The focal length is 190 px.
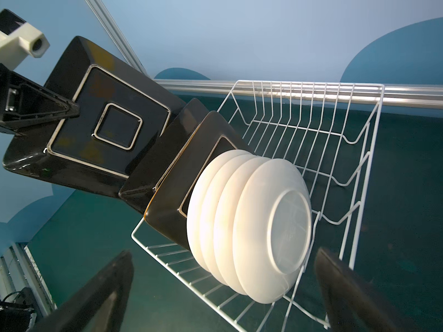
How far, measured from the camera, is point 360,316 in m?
0.07

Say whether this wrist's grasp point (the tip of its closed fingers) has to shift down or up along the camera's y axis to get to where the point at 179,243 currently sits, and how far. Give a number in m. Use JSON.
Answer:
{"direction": "down", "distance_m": 0.064}

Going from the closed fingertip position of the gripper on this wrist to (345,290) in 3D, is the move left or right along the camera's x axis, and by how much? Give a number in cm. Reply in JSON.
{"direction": "right", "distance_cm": 4.7}

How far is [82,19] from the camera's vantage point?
2.024 ft

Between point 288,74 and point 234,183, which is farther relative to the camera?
point 288,74

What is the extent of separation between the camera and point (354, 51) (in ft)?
1.27

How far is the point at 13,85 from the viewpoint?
21.7 cm

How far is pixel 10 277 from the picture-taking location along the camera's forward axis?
56.0 cm

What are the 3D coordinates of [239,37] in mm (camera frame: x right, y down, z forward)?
(51, -329, 486)

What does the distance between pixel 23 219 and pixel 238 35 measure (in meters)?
0.90

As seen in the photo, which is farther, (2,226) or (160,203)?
(2,226)

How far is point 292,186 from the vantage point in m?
0.29

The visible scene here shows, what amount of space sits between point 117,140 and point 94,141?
0.101ft

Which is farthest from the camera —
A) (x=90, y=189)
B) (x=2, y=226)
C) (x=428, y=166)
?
(x=2, y=226)

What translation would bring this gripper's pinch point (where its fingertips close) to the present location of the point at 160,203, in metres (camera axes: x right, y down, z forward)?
(-0.082, 0.005, 0.164)

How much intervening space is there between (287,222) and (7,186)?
838 millimetres

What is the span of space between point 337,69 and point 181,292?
579 mm

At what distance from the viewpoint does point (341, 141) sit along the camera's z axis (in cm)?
44.1

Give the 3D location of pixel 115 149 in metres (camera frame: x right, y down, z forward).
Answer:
(-0.170, -0.026, 0.294)

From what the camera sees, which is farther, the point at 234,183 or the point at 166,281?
the point at 166,281

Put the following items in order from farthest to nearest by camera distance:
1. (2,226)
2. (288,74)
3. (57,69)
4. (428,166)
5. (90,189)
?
(2,226), (288,74), (428,166), (90,189), (57,69)

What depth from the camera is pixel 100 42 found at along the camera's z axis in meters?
0.68

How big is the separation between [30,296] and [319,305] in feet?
2.20

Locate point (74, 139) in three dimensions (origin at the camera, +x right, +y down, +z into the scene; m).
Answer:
(-0.210, -0.036, 0.262)

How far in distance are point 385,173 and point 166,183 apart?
422 mm

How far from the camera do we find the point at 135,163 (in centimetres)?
31.3

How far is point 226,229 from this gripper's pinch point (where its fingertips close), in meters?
0.15
